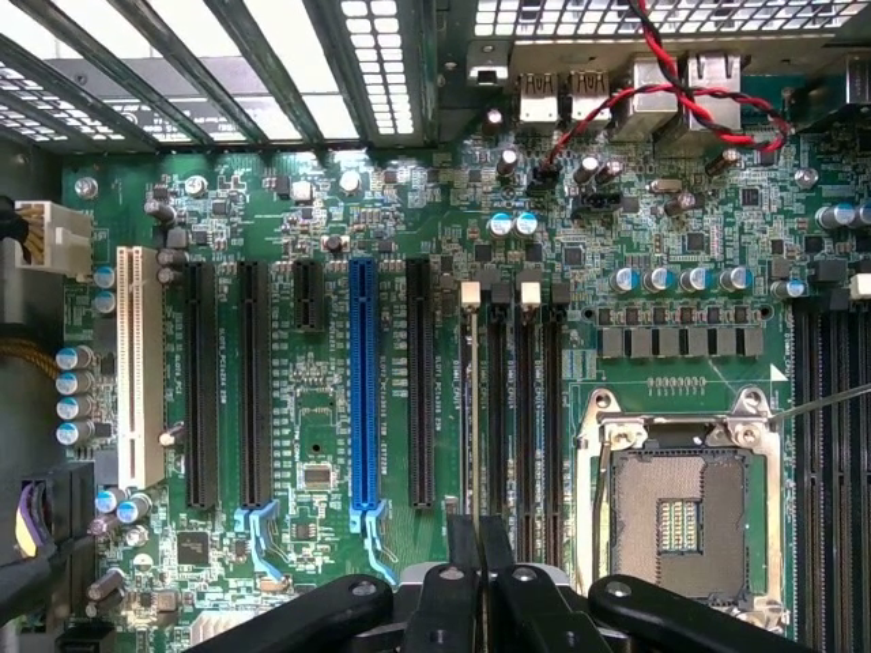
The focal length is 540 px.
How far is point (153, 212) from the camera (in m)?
0.193
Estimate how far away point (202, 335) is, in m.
0.197
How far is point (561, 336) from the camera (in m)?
0.200
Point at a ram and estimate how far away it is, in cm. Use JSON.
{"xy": [470, 407], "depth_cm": 20.0}
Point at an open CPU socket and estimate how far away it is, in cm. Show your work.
Pixel: (678, 512)
Opposite edges: (577, 509), (780, 509)
Size in the image = 780 - 577 = 203 px
True size: about 7.6 cm
Distance = focal length * true size / size in the image = 540 * 7.6 / 203 = 20.2 cm
